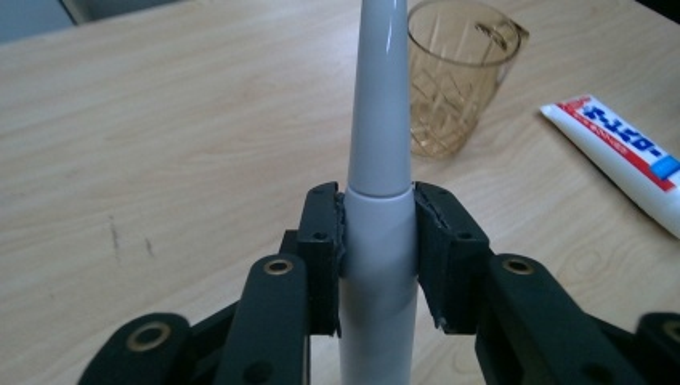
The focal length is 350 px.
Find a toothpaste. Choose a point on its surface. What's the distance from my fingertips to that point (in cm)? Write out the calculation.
Where the fingertips would meet: at (371, 212), depth ≈ 11.2 cm
Toothpaste: at (640, 167), depth ≈ 26.4 cm
Forward = object depth - fingertip depth = 26.4 - 11.2 = 15.2 cm
Right of the fingertips ≈ 22.1 cm
Down from the fingertips ≈ -2.5 cm
Distance = sqrt(forward^2 + right^2 + down^2) = sqrt(15.2^2 + 22.1^2 + (-2.5)^2) = 26.9 cm
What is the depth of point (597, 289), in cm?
24.1
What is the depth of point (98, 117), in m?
0.31
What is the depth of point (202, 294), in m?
0.23
